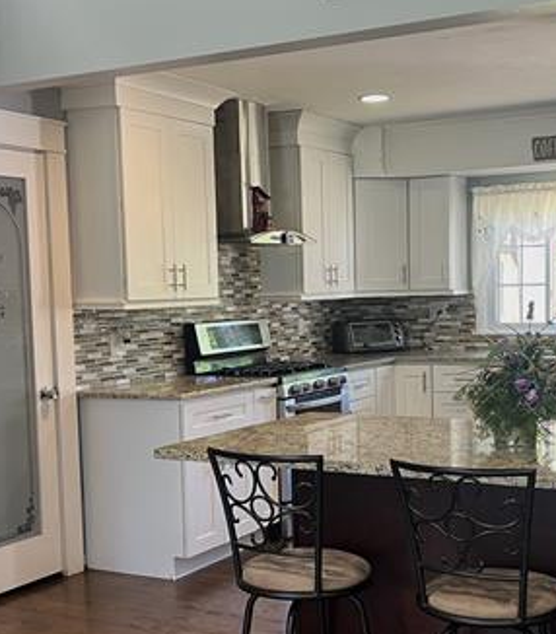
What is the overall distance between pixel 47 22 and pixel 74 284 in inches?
69.1

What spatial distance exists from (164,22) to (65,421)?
2353mm

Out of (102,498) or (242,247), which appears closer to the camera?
(102,498)

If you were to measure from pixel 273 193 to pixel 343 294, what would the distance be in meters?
0.83

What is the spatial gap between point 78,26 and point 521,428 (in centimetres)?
198

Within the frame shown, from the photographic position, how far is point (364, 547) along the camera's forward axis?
303 cm

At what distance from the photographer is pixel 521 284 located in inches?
272

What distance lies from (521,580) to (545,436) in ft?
2.31

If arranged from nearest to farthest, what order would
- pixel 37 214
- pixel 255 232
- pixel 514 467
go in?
pixel 514 467, pixel 37 214, pixel 255 232

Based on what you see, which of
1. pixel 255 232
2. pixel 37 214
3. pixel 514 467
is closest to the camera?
pixel 514 467

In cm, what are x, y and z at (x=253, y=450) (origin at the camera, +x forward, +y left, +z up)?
(294, 7, -39)

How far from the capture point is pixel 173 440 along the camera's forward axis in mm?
4796

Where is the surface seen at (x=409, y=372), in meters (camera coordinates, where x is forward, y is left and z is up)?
(6.73, -0.89, -0.38)

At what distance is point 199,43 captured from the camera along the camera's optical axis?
10.4 feet

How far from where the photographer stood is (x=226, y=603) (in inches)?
176

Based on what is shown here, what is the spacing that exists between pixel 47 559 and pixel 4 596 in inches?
11.3

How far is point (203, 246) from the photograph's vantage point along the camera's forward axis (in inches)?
215

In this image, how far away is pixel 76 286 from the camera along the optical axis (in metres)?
5.05

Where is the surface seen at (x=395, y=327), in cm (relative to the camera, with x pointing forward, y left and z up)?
(713, -84, -8)

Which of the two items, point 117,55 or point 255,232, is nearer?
point 117,55

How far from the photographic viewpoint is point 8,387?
4781 millimetres

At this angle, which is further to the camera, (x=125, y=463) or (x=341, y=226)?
(x=341, y=226)

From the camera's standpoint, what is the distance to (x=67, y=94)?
497 centimetres
